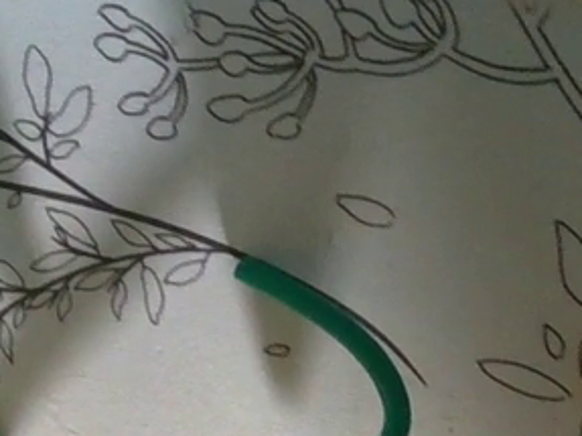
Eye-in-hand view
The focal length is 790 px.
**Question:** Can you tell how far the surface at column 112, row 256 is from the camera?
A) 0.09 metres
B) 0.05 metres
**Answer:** A

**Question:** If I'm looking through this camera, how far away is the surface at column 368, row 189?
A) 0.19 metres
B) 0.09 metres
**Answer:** B

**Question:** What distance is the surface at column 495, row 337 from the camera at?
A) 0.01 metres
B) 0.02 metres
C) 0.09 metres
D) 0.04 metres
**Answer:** C

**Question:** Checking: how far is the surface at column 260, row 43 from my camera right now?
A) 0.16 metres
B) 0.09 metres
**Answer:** B

